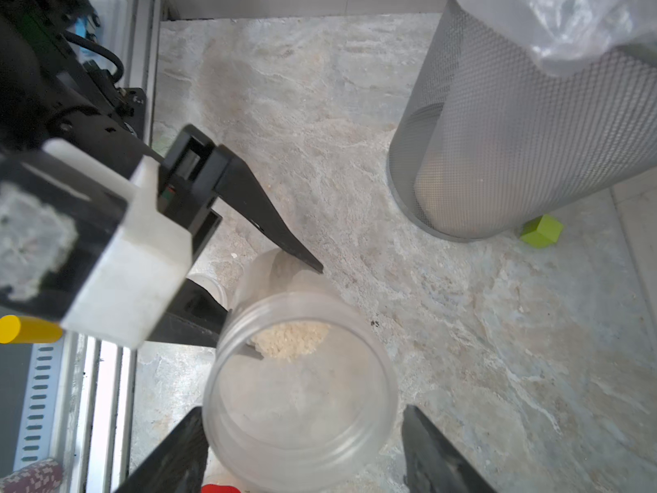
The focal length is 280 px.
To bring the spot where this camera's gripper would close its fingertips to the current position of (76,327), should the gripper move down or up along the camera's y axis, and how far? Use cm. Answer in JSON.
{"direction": "up", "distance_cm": 3.5}

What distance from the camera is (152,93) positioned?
455mm

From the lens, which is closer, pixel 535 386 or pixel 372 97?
pixel 535 386

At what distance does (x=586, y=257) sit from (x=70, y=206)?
59.6cm

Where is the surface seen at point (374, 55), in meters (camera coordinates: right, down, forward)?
(0.079, -0.323, 0.534)

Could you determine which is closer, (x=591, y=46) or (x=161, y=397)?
(x=591, y=46)

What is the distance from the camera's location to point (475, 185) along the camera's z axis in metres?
0.31

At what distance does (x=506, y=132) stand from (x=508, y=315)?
26.9 cm

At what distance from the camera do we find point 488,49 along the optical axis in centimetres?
22.2

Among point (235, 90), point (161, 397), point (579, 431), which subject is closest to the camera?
point (161, 397)

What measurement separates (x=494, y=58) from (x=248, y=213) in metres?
0.21

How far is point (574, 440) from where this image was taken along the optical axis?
0.38 meters

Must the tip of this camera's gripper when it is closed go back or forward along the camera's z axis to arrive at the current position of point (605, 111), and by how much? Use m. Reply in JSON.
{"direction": "forward", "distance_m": 0.105}

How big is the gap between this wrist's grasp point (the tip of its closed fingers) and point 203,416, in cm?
3.3

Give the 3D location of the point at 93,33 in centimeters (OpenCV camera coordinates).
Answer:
(-42.3, -35.7, 47.2)

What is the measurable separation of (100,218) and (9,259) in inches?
0.84

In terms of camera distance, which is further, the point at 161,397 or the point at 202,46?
the point at 202,46

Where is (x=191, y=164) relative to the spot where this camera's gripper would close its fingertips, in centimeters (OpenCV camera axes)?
(-6.4, -9.6, 5.1)

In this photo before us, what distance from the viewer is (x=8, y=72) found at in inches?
4.41

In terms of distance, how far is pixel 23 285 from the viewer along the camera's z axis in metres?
0.06

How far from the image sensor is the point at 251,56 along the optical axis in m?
0.51

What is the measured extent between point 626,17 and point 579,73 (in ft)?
0.11

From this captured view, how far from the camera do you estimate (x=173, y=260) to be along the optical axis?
0.08 m

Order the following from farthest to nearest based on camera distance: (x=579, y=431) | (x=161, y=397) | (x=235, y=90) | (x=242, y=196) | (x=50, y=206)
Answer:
(x=235, y=90) → (x=579, y=431) → (x=161, y=397) → (x=242, y=196) → (x=50, y=206)

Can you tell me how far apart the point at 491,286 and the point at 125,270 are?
0.46 m

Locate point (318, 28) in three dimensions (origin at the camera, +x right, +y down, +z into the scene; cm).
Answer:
(-2.4, -38.0, 54.0)

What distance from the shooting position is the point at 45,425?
0.986 ft
